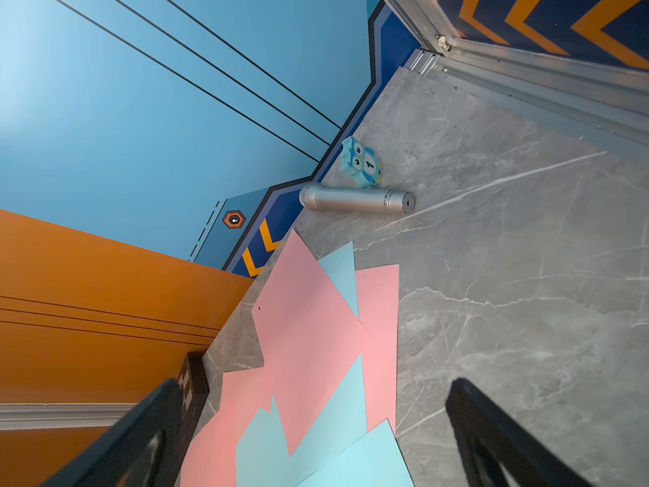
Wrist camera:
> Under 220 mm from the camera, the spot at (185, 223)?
No.
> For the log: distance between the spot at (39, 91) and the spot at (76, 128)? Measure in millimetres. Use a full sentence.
The Euclidean distance from the spot at (39, 91) to the spot at (76, 128) measures 53 mm.
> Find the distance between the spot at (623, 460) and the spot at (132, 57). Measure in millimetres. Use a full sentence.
Measured in 3D, the distance from the spot at (623, 460) to the spot at (132, 57) is 616 mm.
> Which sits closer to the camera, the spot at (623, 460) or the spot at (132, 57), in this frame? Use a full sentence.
Of the two, the spot at (623, 460) and the spot at (132, 57), the one nearest the camera is the spot at (623, 460).
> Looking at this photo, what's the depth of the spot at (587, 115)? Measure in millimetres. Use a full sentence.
The photo places the spot at (587, 115) at a depth of 252 mm.
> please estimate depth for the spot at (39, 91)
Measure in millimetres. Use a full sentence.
The camera sees the spot at (39, 91) at a depth of 359 mm.
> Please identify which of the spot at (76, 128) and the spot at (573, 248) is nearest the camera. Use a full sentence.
Of the spot at (76, 128) and the spot at (573, 248), nearest the camera position is the spot at (573, 248).
